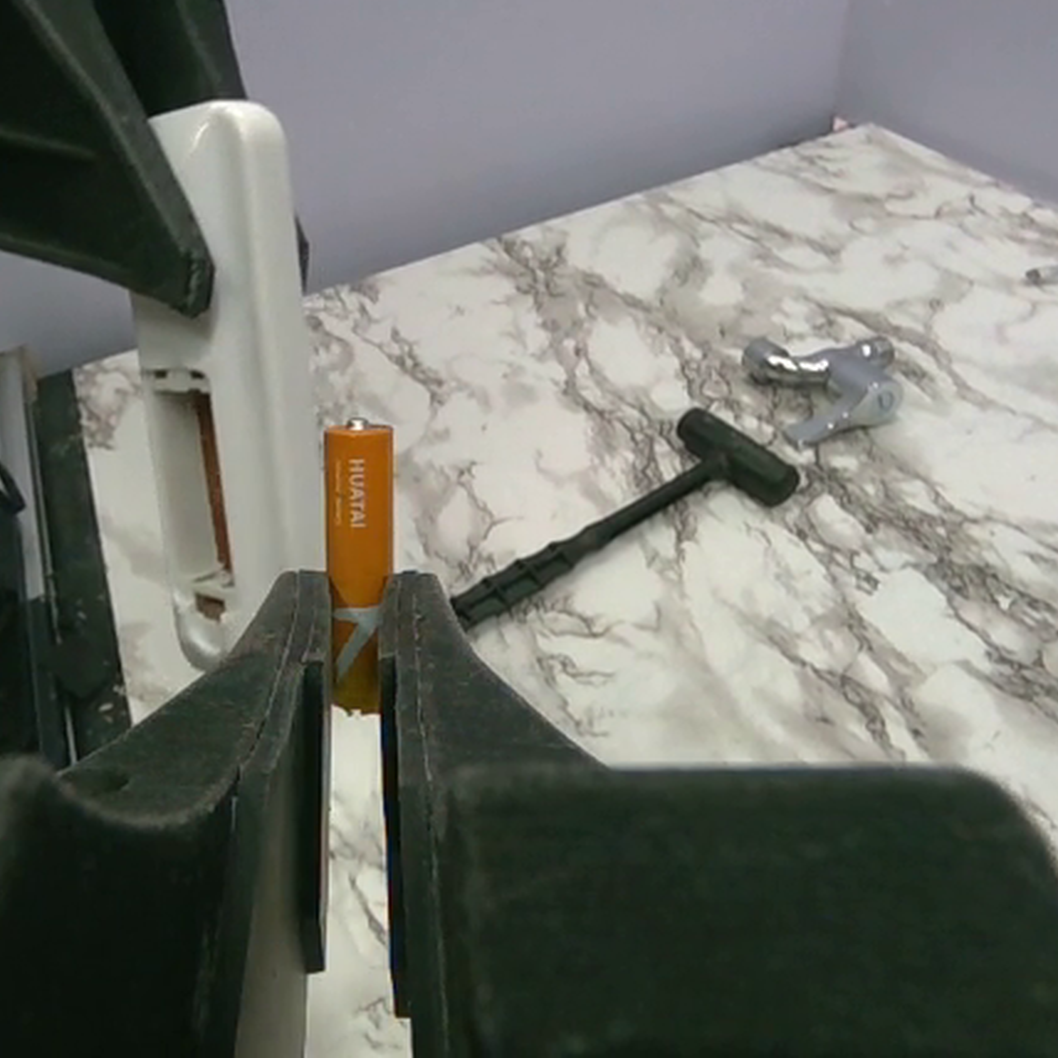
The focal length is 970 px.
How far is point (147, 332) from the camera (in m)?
0.217
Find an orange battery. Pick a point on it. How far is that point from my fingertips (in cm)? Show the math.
Where the fingertips would meet: at (364, 598), depth ~ 14.9 cm
Orange battery: at (357, 446), depth ~ 13.9 cm
Forward = object depth - fingertip depth = 13.9 - 14.9 = -1.0 cm
Right of the fingertips ~ -0.1 cm
Down from the fingertips ~ -2.3 cm
Straight-line distance = sqrt(forward**2 + right**2 + down**2) = sqrt((-1.0)**2 + (-0.1)**2 + (-2.3)**2) = 2.5 cm
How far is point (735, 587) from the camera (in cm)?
47.6
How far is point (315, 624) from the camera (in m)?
0.121
